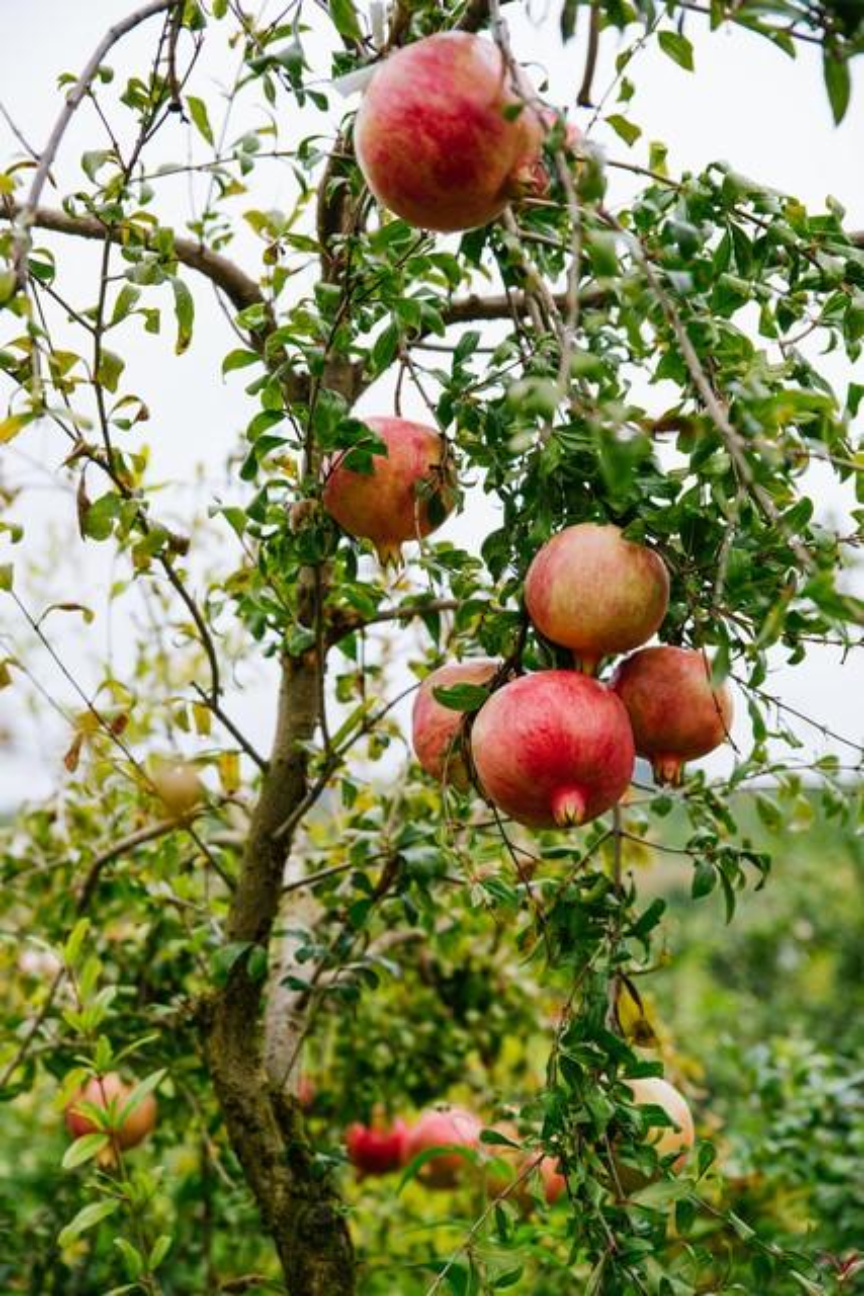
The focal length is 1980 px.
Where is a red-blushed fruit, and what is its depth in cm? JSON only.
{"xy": [448, 132], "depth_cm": 88.2}
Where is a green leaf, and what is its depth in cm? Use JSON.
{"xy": [183, 314], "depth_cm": 110.2}
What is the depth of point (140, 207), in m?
1.16
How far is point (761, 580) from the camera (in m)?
1.01
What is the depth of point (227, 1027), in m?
1.34
